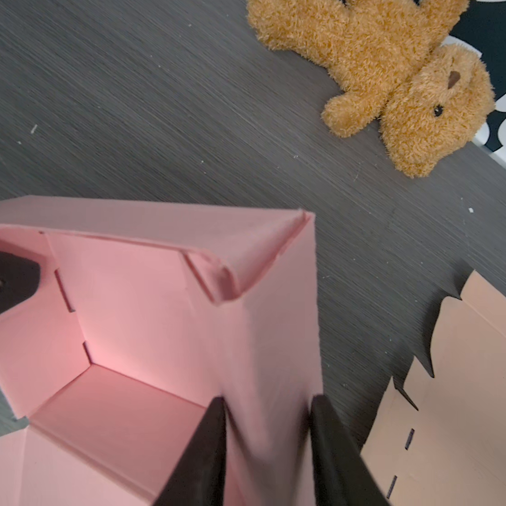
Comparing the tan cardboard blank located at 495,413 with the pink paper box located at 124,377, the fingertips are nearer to the pink paper box.
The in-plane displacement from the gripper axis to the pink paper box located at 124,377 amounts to 8.2 cm left and 5.9 cm down.
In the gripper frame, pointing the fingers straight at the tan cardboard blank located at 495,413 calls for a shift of 26.0 cm right and 23.9 cm down.
